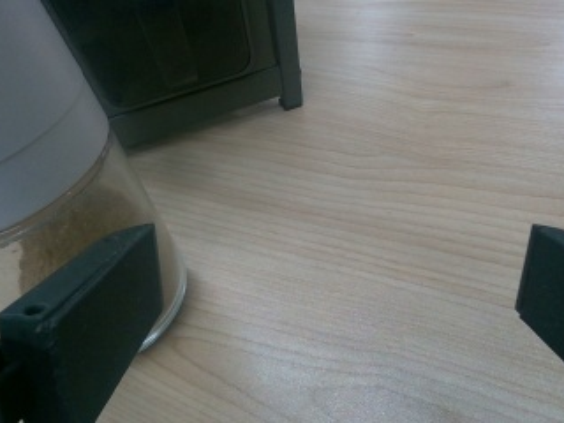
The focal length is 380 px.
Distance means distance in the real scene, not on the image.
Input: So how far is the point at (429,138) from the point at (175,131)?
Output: Looks like 99 millimeters.
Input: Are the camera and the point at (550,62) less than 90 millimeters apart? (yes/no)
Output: no
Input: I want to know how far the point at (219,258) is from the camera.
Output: Depth: 119 millimeters.
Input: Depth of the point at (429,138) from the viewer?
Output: About 144 millimeters.
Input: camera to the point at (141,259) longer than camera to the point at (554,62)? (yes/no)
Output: no
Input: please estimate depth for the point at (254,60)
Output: Somewhere near 143 millimeters.
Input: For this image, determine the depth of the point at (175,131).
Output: Approximately 155 millimeters.
